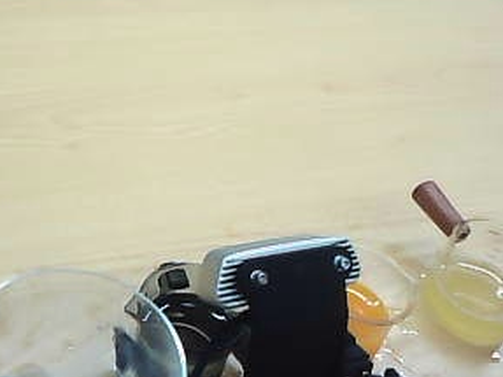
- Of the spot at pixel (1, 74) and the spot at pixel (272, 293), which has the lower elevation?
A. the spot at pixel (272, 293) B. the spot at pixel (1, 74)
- B
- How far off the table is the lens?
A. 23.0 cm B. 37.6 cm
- B
